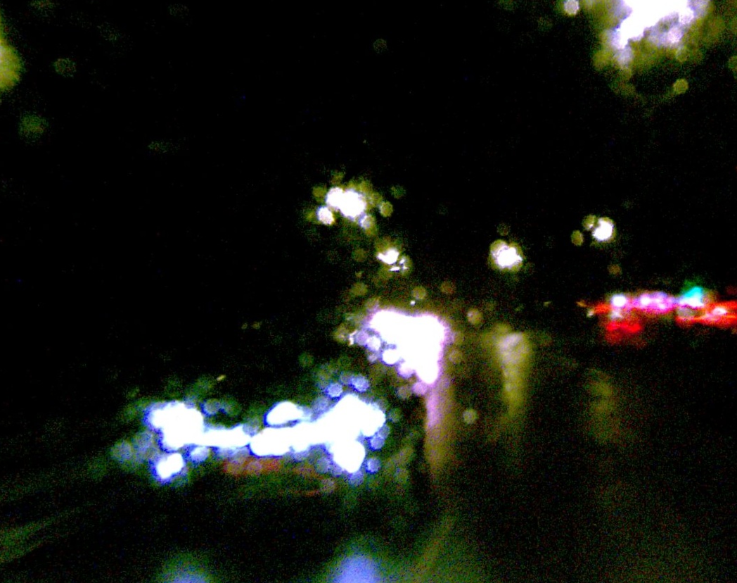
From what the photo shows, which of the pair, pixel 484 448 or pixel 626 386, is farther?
pixel 626 386

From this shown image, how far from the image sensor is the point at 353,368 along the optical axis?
771 centimetres

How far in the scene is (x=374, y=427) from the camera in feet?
20.4

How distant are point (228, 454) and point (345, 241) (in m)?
28.4

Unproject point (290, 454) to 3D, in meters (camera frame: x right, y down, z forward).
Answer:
(-0.61, 1.36, 5.74)

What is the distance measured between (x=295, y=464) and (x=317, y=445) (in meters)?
0.23

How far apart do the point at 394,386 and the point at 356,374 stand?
893 millimetres

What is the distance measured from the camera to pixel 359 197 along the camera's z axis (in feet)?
111

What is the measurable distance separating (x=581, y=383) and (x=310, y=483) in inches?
474

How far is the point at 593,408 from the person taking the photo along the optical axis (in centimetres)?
1135

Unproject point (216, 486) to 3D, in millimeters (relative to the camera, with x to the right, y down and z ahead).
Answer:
(-1152, 1583, 5726)

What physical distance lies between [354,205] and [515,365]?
61.3ft

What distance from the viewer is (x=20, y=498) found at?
28.0 ft

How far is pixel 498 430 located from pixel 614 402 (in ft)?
11.1

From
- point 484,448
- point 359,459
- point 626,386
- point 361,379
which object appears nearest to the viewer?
point 359,459

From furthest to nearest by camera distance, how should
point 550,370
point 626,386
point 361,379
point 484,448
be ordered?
1. point 550,370
2. point 626,386
3. point 484,448
4. point 361,379

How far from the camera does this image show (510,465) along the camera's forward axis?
7419 millimetres

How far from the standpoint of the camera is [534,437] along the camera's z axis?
29.8 feet

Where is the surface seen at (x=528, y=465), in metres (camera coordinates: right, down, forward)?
(1.85, 2.07, 7.41)

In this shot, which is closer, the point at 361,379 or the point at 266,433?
the point at 266,433

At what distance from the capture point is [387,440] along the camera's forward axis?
646 centimetres

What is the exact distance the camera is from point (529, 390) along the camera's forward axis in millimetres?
15427

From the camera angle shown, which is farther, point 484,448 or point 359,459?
point 484,448
